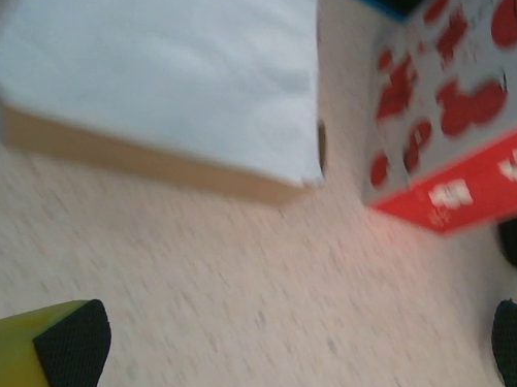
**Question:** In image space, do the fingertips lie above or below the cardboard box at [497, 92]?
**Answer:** below

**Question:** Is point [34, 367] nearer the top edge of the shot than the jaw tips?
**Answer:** no

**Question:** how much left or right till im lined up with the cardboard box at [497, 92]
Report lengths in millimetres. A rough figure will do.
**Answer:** right 141 millimetres

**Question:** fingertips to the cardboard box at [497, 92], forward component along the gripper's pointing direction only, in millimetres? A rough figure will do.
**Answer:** 219 millimetres

